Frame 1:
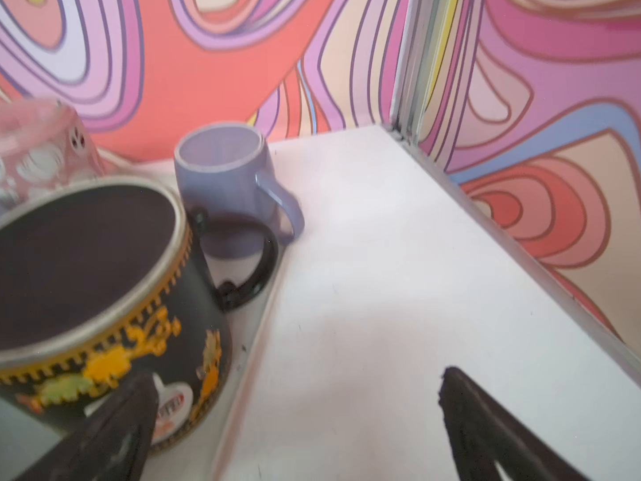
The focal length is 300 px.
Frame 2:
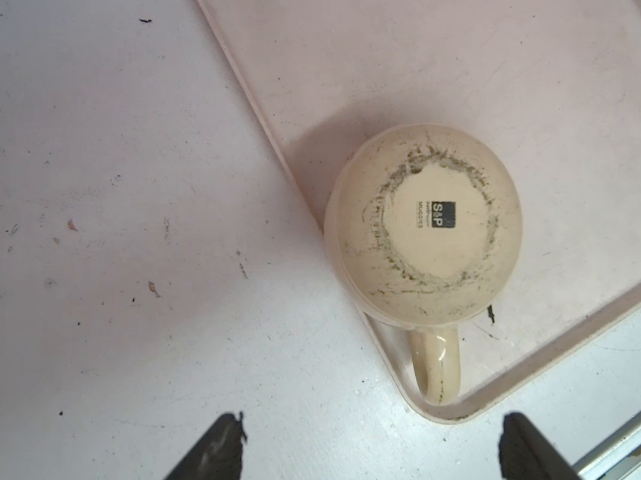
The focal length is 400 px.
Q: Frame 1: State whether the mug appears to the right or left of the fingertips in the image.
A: left
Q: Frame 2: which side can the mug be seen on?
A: right
